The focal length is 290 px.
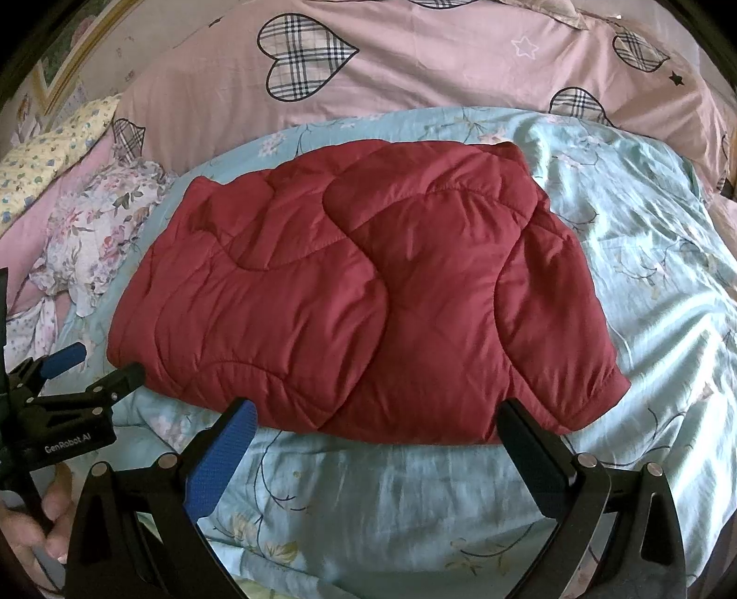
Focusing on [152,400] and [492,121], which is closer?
[152,400]

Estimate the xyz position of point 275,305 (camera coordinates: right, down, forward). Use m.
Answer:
(-0.060, 0.004, 0.180)

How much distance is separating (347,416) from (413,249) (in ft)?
0.364

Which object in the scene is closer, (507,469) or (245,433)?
(245,433)

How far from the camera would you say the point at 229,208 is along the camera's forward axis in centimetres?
27.4

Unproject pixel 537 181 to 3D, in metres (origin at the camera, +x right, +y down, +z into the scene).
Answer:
(0.236, -0.170, 0.331)

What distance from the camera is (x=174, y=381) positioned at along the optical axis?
0.652ft

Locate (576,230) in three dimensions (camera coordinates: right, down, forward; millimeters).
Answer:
(244, -86, 269)

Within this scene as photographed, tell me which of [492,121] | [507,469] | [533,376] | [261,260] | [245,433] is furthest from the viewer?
[492,121]

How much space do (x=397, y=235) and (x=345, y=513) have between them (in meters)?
0.206

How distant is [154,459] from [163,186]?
2.342ft

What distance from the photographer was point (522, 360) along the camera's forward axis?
13.0 cm

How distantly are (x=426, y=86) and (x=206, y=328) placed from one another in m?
0.559

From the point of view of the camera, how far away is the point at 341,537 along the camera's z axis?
0.523 ft

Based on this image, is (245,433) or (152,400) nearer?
(245,433)

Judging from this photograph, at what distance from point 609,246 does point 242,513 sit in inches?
18.73

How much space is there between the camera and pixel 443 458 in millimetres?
171

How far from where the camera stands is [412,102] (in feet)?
1.577

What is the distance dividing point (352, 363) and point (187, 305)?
15.6 centimetres

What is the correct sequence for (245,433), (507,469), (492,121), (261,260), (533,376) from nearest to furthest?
(245,433) → (533,376) → (507,469) → (261,260) → (492,121)

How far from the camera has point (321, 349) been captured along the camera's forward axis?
0.160 meters

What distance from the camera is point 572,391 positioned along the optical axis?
117 millimetres

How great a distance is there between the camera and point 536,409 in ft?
0.400
